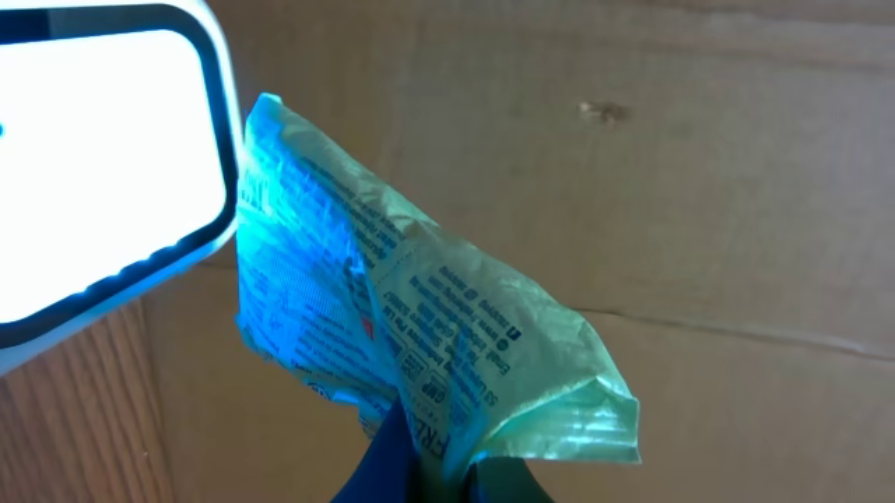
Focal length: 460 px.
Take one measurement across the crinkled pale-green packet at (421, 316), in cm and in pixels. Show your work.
True size ≈ 4.3 cm
Opposite edges: (357, 406), (472, 246)
Size in pixels = √((472 - 357)² + (406 - 246)²) = 197 px
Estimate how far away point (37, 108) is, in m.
0.101
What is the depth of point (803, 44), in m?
0.183
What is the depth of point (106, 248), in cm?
12.3
